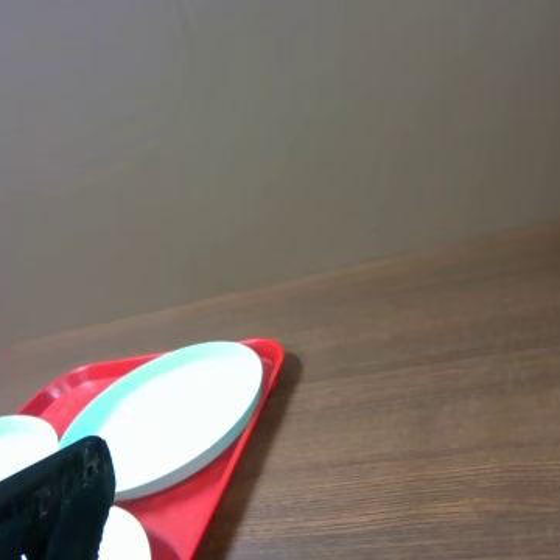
Were the red tray at (175, 512) exchanged with an item placed at the very middle of the picture, in which direction, left or right, would the red tray at (175, 512) be carried? -> right
If this photo were cut into a left photo and a right photo, which one, left or right, would the red tray at (175, 512) mostly be missing from? -> right
